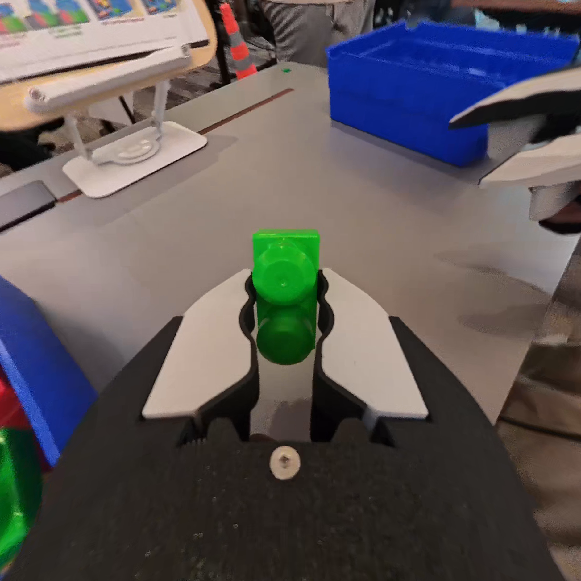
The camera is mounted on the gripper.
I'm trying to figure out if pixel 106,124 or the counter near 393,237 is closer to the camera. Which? the counter near 393,237
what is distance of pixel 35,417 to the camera 11.2 cm
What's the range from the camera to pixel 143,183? 40.2 cm
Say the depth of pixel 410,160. 38.4 cm
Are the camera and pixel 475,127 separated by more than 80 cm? no
